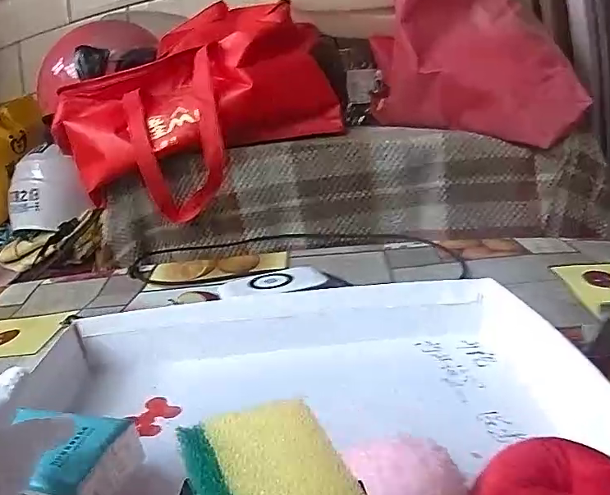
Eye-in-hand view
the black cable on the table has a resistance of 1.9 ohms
What is the distance between the pink fluffy ball @ (410, 488) and the spot at pixel (40, 97), measured point to point (cm)? Just the number.
Answer:
89
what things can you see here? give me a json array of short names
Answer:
["red tote bag", "pinkish-red bag", "plaid cover", "white helmet", "black cable", "patterned tablecloth", "white tray", "yellow and green sponge", "teal and white box", "pink fluffy object", "round red object"]
Say whether the spot at pixel (245, 316) sits closer to the lens than the spot at pixel (253, 129) does. Return a boolean.
Answer:
true
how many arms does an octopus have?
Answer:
an octopus has eight arms.
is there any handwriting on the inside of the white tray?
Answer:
yes, on the right side
For the spot at pixel (391, 256) and the spot at pixel (460, 421), whose distance to the camera is larger?
Answer:
spot at pixel (391, 256)
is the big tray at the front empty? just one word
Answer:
no
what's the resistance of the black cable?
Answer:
1.9 ohms
Between the spot at pixel (40, 97) and the pink fluffy ball @ (410, 488), which is further from where the shot was taken?
Answer:
spot at pixel (40, 97)
